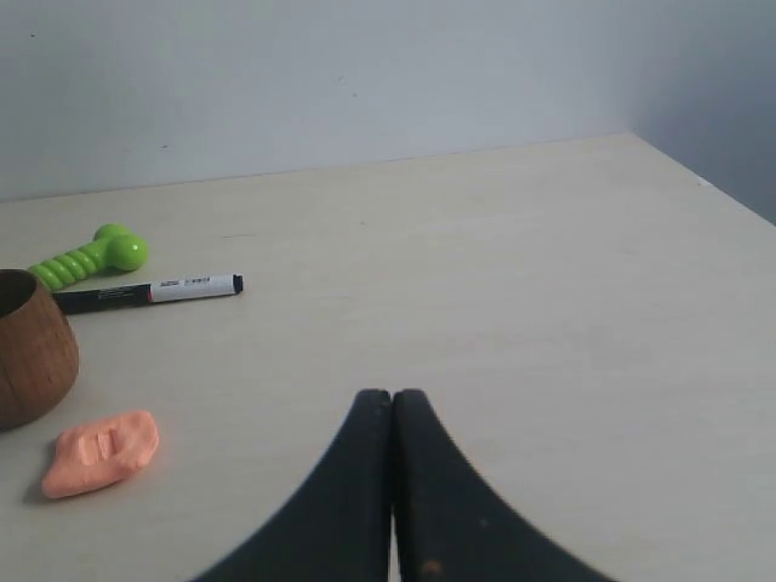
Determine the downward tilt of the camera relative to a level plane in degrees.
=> 35
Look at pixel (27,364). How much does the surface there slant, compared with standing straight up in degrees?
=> 2
